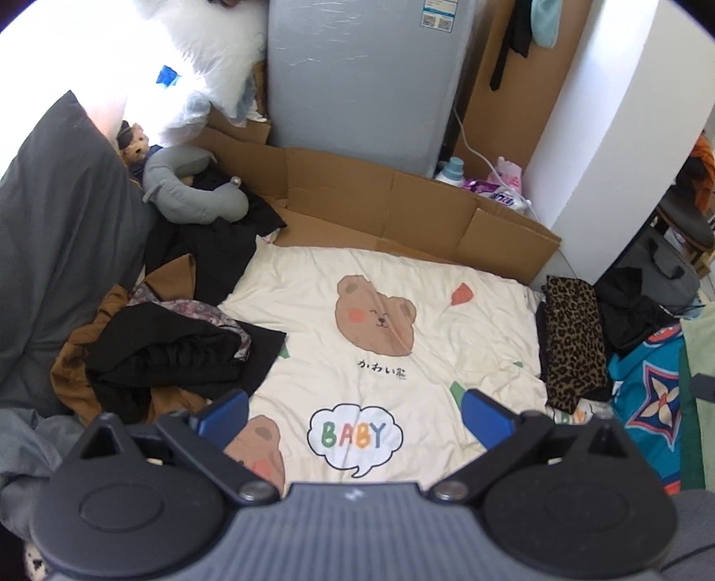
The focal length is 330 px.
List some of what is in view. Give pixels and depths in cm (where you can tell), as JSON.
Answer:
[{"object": "cream bear-print blanket", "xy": [384, 358], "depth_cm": 68.8}, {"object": "grey appliance", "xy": [358, 76], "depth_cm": 60.6}, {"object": "teal patterned cloth", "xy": [648, 402]}, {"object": "white wall", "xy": [617, 134]}, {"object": "folded leopard-print garment", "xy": [572, 340], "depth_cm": 67.4}, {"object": "grey neck pillow", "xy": [186, 191], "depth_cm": 64.9}]

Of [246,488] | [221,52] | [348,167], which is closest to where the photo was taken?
[246,488]

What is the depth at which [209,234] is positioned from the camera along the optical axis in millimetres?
692

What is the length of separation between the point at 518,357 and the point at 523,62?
79.3cm

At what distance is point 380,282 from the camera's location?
0.802 meters

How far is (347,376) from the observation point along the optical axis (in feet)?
2.150

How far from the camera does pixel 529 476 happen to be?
0.190 feet

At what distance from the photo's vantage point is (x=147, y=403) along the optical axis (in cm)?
53.5

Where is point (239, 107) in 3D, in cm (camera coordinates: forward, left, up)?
(65.4, 27.8, 48.9)

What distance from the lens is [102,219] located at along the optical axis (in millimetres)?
533

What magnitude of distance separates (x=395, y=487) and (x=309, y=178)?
874 mm

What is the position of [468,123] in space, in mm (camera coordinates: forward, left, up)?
(838, -345, 565)

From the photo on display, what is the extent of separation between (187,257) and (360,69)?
573 mm

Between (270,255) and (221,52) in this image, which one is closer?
(221,52)

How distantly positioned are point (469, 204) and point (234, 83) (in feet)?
2.098

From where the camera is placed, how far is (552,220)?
69.7cm

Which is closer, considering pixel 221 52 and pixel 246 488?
pixel 246 488

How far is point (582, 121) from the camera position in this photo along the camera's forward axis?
545 mm
